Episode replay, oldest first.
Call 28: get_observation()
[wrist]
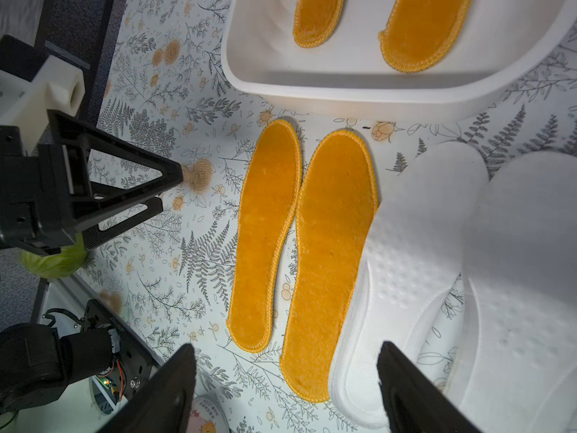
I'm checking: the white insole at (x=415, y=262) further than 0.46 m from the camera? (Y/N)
N.

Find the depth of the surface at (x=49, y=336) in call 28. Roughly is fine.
About 0.32 m.

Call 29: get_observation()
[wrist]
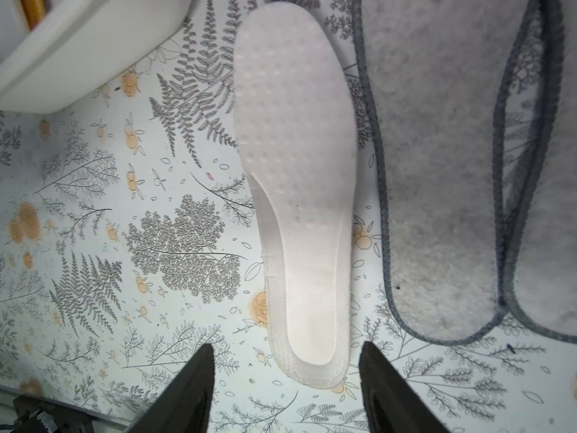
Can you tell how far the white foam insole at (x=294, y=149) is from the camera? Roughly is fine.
About 0.16 m.

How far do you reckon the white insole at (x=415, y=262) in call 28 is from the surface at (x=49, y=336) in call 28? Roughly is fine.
About 0.45 m.

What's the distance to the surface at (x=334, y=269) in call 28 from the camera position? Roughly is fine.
About 0.23 m.

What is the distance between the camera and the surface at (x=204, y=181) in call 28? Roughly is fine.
About 0.33 m.

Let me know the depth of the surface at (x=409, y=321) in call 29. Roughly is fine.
About 0.16 m.

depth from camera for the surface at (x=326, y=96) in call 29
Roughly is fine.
About 0.15 m.

